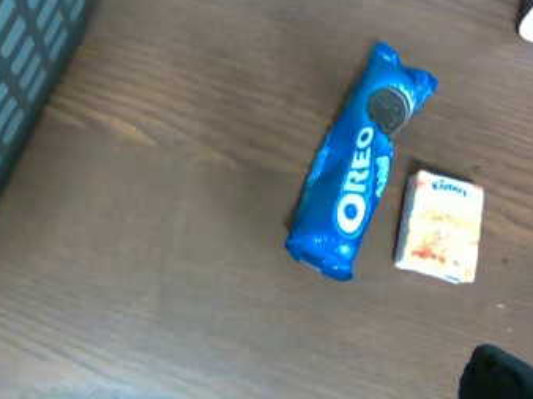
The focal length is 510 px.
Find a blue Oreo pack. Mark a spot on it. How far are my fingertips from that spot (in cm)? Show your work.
Where the fingertips would meet: at (210, 373), depth ≈ 9.5 cm
Blue Oreo pack: at (346, 182), depth ≈ 38.4 cm
Forward = object depth − fingertip depth = 38.4 − 9.5 = 28.9 cm
Right of the fingertips ≈ 9.9 cm
Down from the fingertips ≈ -4.1 cm
Distance = √(forward² + right² + down²) = √(28.9² + 9.9² + (-4.1)²) = 30.8 cm
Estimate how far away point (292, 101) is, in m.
0.435
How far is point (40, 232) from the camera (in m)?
0.404
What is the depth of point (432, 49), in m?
0.448
